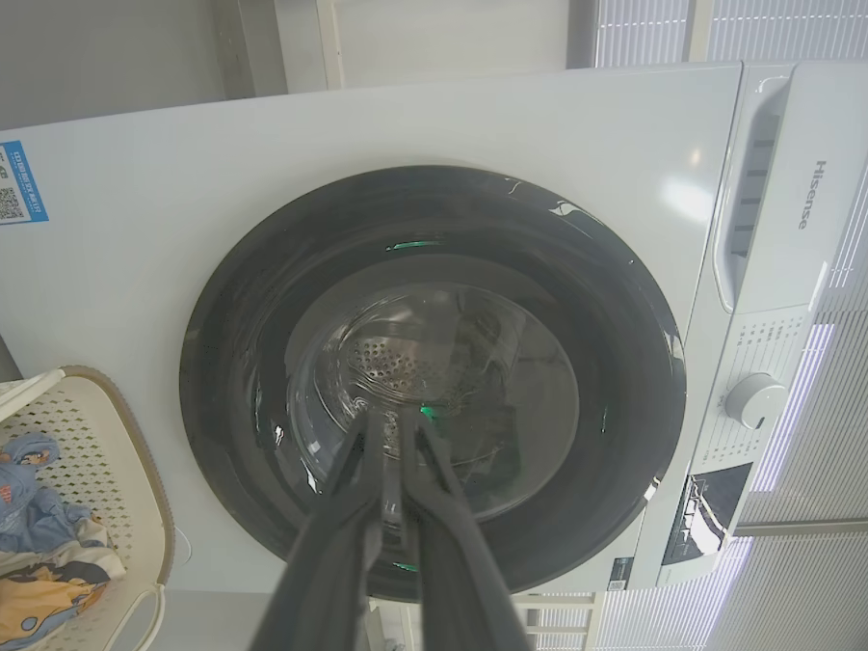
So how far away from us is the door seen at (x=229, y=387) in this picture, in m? 0.435 meters
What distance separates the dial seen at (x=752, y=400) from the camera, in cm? 43.0 centimeters
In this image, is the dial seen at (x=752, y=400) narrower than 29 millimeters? no
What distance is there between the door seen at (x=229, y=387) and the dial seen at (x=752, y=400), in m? 0.482 meters
